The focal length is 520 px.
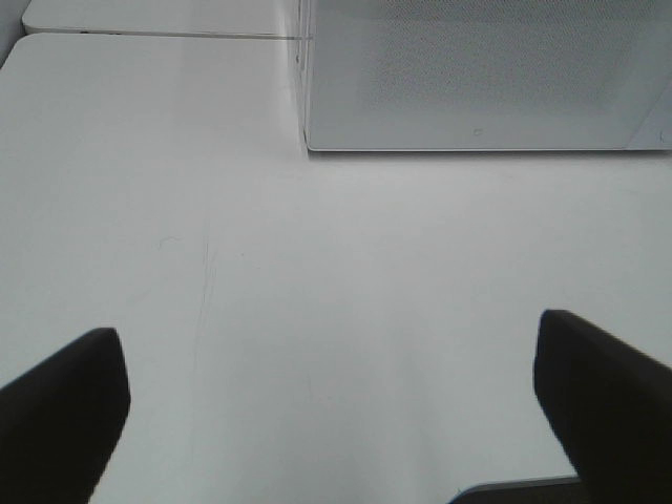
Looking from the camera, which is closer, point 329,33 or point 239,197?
point 329,33

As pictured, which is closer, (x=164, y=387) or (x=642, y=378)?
(x=642, y=378)

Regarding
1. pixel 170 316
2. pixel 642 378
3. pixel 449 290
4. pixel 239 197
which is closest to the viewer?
pixel 642 378

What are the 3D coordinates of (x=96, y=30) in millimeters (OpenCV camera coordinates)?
(-313, -261, 689)

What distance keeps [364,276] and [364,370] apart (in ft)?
0.29

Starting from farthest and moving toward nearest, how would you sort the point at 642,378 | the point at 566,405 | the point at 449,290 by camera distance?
1. the point at 449,290
2. the point at 566,405
3. the point at 642,378

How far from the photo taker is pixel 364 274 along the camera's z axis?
46.5 centimetres

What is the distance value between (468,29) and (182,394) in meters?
0.39

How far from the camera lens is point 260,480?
34.8 cm

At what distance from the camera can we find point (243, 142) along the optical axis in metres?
0.57

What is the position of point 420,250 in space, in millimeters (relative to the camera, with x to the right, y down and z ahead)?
(81, 20, 488)

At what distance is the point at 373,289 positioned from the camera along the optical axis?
1.494ft

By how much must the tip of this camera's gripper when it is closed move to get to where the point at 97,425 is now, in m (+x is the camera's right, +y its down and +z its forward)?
(-0.048, 0.008, -0.014)

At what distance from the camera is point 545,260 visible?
492 millimetres

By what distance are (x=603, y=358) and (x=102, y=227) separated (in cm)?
46.3

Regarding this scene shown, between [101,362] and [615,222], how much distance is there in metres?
0.54

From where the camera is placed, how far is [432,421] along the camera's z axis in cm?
38.3

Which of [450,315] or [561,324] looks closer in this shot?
[561,324]

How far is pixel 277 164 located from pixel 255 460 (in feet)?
0.98

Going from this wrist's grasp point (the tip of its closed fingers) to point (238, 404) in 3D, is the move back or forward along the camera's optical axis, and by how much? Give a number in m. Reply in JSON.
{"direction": "forward", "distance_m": 0.260}

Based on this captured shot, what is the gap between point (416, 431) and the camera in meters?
0.38

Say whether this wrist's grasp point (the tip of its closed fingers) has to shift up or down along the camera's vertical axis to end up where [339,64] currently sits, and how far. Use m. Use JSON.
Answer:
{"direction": "up", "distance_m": 0.180}

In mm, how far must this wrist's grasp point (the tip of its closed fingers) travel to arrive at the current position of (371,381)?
293

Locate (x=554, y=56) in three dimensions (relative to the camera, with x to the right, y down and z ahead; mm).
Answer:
(208, -163, 493)

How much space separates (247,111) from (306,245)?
0.685ft

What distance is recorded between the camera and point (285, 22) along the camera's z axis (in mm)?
744

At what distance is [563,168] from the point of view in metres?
0.58
